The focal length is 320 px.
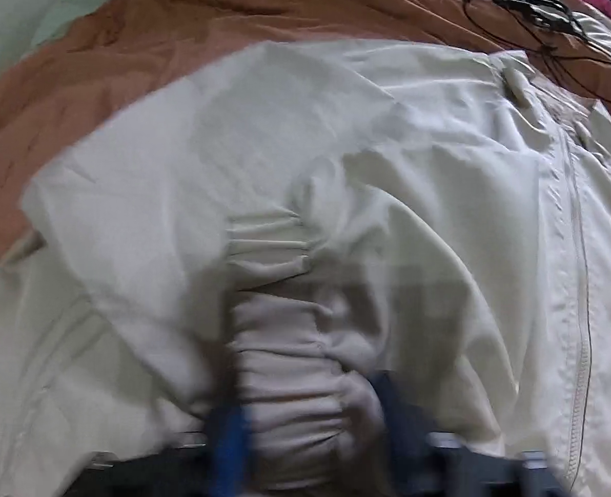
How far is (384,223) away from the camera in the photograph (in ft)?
0.41

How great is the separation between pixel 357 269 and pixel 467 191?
0.266 feet

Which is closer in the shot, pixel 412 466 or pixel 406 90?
pixel 412 466

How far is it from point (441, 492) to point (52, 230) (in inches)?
8.84

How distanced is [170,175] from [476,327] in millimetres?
177

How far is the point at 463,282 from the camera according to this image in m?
0.11

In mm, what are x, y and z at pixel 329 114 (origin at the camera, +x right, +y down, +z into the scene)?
(17, -97, 213)

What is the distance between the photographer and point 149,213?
15.7cm

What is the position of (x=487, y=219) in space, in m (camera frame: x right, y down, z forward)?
(0.089, -0.017, 0.137)

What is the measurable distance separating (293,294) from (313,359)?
26mm

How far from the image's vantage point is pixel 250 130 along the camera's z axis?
0.20 metres

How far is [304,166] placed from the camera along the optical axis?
0.18 metres

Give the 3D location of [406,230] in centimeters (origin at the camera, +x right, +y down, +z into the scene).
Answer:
(4.1, -0.8, 12.4)

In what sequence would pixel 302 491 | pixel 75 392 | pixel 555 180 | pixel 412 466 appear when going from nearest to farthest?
pixel 412 466 < pixel 302 491 < pixel 75 392 < pixel 555 180

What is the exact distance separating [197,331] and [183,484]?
71 mm

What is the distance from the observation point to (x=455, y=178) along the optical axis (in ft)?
0.51

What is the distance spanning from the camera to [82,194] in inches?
6.41

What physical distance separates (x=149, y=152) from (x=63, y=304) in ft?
0.37

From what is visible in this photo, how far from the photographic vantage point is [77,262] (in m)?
0.14

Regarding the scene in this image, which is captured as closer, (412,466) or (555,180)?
(412,466)

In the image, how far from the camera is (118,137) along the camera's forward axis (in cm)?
20.3

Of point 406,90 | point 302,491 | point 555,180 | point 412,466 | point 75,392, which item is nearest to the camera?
point 412,466

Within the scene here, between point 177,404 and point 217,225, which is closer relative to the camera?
point 177,404
